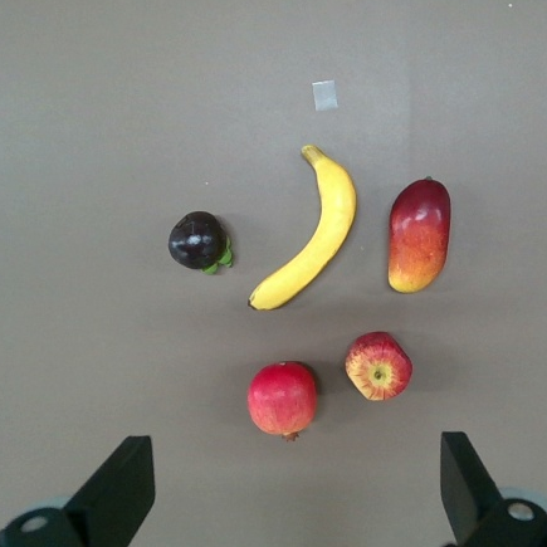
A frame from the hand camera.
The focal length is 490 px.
> What lateral and vertical jog brings the TCP onto the line toward the banana at (x=283, y=286)? No need to be exact.
Needs 42 millimetres to the left and 3 millimetres up to point at the banana at (x=283, y=286).
> How far ahead of your fingertips is the banana at (x=283, y=286), counting only the way the gripper faces? No need to be exact.
Roughly 367 millimetres.
